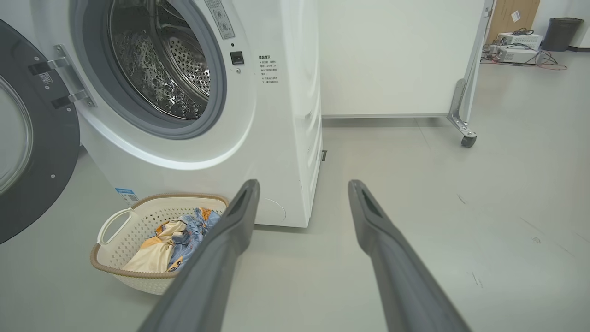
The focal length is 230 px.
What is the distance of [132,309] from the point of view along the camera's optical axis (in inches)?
20.65

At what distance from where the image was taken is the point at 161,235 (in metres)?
0.59

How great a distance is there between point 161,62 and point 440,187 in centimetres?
97.2

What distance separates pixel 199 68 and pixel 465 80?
3.325 feet

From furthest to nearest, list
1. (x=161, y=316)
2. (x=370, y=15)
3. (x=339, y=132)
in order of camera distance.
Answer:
1. (x=339, y=132)
2. (x=370, y=15)
3. (x=161, y=316)

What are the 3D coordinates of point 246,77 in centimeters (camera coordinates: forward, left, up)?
(41.7, 8.5, 19.0)

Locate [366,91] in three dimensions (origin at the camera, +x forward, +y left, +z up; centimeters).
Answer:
(100.0, -32.0, 39.9)

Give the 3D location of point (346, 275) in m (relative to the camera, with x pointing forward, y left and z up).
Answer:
(0.546, -0.128, -0.224)

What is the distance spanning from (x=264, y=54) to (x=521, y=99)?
160.7cm

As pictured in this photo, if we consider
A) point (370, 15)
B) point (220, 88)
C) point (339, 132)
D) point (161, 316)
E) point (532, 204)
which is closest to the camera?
point (161, 316)

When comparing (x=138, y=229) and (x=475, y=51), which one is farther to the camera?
(x=475, y=51)

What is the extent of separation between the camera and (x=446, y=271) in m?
0.52

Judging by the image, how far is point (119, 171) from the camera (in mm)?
614

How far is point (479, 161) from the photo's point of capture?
0.83m

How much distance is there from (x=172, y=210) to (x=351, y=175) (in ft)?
1.97

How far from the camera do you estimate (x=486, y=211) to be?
64.4cm

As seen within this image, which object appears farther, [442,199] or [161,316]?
[442,199]

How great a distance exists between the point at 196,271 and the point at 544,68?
2706 millimetres

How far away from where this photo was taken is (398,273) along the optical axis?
0.07 m

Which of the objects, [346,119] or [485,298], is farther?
[346,119]

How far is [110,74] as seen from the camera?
505 mm

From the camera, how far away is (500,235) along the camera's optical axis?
22.68 inches

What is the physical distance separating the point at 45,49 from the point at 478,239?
1088 mm
